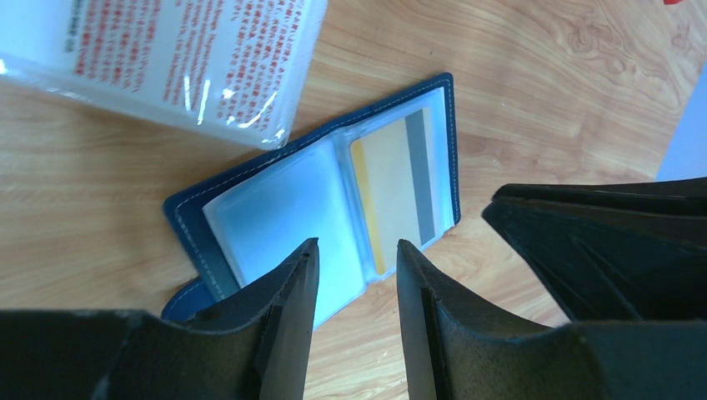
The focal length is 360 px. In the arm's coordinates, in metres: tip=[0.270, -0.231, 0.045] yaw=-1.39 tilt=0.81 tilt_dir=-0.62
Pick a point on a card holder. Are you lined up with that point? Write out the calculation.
Card holder: pixel (354, 187)
Spot straight below the gripper: (319, 222)
Error right in the picture ≈ 0.020 m
Error up in the picture ≈ 0.014 m
Picture right, in the arm's axes = (cos(yaw), sin(yaw)) = (cos(-1.39), sin(-1.39)) = (0.180, -0.984)
Picture up, in the arm's axes = (-sin(yaw), cos(yaw)) = (0.984, 0.180)
Move = error right × picture right + error up × picture up = 0.020 × (0.180, -0.984) + 0.014 × (0.984, 0.180) = (0.017, -0.017) m
New position = tip + move = (0.270, -0.231) + (0.017, -0.017) = (0.287, -0.248) m
Length of the move = √(0.017² + (-0.017)²) = 0.024 m
Lined up (within 0.02 m)? 0.024 ≥ 0.02, so no
